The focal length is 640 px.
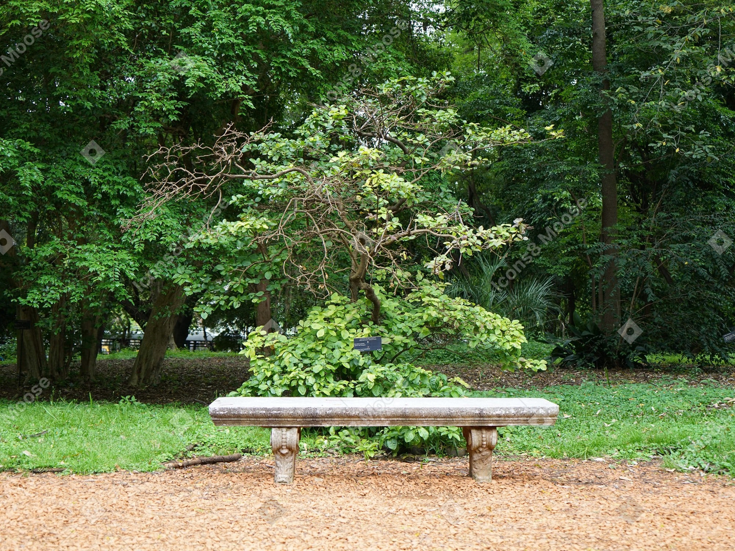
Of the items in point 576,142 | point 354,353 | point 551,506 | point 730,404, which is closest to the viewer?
point 551,506

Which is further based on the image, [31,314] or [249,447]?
[31,314]

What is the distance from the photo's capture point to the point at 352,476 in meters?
4.65

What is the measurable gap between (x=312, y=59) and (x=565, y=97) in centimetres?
721

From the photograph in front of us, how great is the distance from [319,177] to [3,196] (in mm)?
3644

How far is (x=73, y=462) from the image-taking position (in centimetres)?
475

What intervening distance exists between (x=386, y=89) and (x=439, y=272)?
247 cm

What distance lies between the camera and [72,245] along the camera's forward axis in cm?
782

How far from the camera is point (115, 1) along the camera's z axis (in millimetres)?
7002

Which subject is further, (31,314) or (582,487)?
(31,314)

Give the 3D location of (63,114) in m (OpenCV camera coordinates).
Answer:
(-3.84, -2.03, 7.99)

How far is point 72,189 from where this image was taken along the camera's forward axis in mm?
7429

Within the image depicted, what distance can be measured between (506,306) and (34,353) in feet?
32.9

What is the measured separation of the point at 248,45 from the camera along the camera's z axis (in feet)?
26.2

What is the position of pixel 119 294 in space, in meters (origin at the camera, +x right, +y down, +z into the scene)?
(-2.83, 0.21, 7.24)

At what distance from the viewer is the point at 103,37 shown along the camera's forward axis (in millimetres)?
7076

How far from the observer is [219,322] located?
21.6 metres

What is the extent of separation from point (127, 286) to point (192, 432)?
7.59m

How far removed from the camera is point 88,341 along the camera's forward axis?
11.3 meters

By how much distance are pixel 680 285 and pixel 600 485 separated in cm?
732

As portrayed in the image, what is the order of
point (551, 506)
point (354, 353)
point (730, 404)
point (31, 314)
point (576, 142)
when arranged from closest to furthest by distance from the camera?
1. point (551, 506)
2. point (354, 353)
3. point (730, 404)
4. point (31, 314)
5. point (576, 142)

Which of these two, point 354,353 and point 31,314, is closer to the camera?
point 354,353

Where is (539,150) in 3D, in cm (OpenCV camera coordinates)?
(333, -243, 1249)
